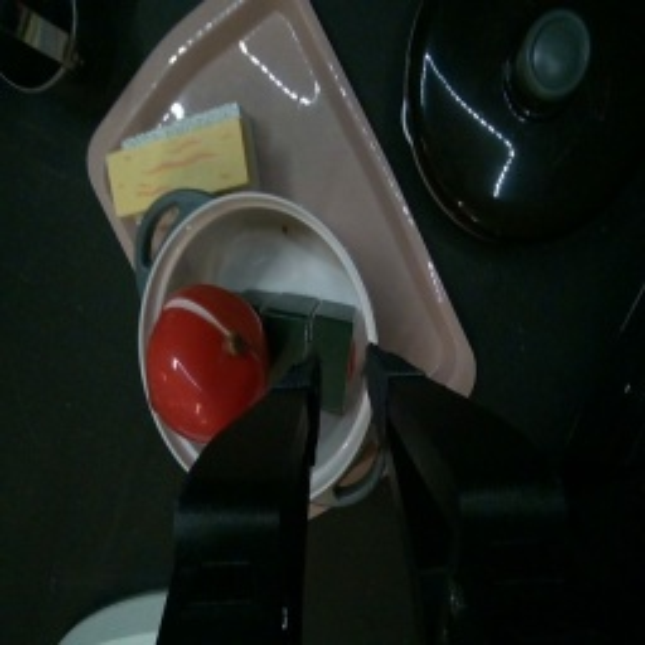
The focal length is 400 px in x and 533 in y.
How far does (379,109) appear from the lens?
228 millimetres

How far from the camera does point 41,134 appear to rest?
263mm

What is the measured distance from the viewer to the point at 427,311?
0.236 m

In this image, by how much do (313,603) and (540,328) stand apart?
20.1 centimetres

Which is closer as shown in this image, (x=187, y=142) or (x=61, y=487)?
(x=187, y=142)

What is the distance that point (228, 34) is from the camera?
0.230 metres

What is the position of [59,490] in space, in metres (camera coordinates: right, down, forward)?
(-0.198, 0.095, 0.292)

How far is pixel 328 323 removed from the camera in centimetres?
19.5

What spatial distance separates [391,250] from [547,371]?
10.5 centimetres

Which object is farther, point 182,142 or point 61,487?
point 61,487

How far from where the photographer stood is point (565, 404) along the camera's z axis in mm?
230

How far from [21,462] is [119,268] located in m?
0.142

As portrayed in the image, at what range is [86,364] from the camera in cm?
27.7

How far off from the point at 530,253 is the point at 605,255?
0.040 m

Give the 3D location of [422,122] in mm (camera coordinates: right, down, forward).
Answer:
(52, -80, 211)

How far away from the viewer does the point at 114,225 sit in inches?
9.84

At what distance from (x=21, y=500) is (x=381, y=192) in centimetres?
31.5

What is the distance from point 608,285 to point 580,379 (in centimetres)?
4.2

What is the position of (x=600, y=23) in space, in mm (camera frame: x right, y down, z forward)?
(133, -107, 189)

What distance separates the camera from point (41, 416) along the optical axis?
0.943ft
